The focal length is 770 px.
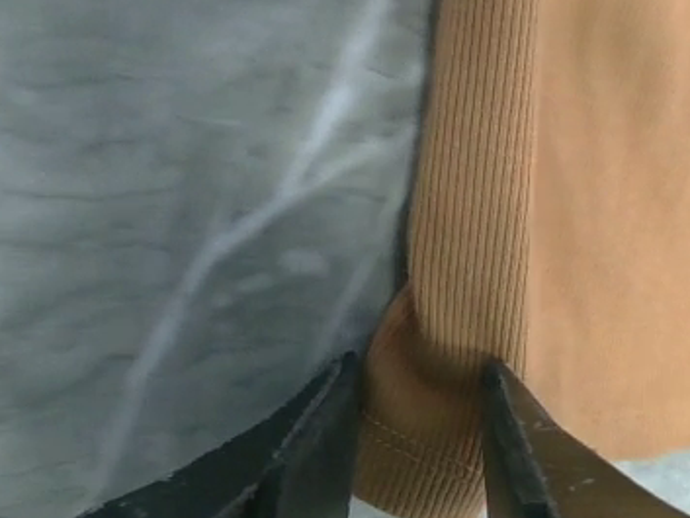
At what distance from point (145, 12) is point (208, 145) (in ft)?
0.070

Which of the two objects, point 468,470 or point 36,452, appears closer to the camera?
point 36,452

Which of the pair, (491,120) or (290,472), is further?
(491,120)

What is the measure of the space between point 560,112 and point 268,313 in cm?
7.0

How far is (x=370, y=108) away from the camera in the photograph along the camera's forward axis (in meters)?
0.135

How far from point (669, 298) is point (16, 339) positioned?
146 millimetres

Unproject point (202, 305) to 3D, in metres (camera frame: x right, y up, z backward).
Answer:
(-0.024, -0.008, -0.135)

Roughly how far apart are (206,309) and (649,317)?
0.112 metres

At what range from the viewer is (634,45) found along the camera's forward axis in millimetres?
152

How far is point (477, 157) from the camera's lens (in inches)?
5.46

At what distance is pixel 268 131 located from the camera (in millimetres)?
129

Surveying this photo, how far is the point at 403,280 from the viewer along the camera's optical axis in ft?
0.497

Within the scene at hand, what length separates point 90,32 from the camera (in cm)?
11.2

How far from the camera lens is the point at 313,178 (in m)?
0.135

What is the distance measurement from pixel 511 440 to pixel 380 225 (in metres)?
0.055

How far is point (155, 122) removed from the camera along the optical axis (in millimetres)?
121

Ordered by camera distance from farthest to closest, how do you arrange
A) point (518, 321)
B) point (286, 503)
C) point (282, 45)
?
point (518, 321), point (282, 45), point (286, 503)

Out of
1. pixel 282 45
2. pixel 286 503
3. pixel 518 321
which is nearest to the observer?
pixel 286 503

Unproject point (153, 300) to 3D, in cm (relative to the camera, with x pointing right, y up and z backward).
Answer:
(-3.1, -0.7, -13.1)

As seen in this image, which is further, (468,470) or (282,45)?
(468,470)

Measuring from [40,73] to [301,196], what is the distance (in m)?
0.044

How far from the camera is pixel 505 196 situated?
0.141 m

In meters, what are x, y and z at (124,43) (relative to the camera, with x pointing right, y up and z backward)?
(-0.031, 0.031, -0.115)
